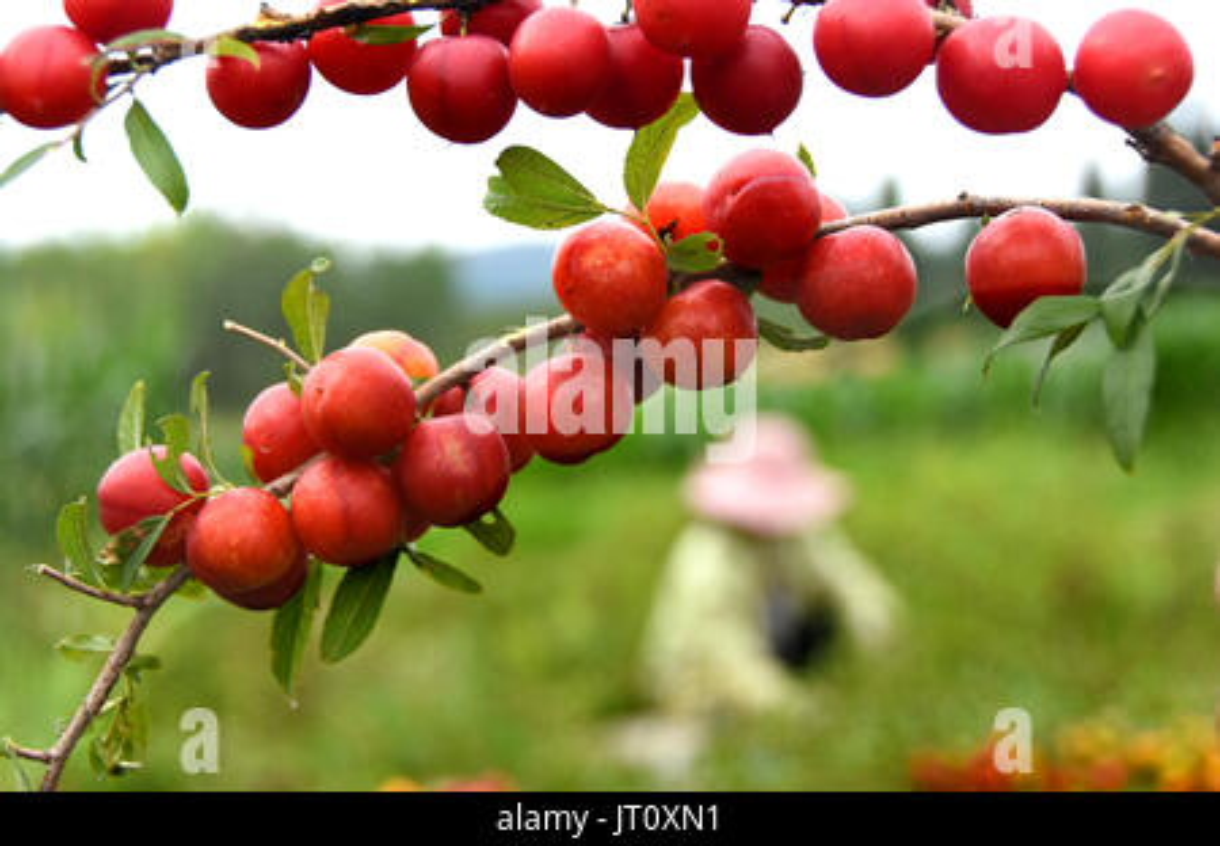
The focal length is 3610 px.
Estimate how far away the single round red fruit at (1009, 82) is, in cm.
61.0
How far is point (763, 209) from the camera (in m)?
0.625
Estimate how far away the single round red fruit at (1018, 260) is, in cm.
62.0
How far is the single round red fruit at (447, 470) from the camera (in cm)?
62.9
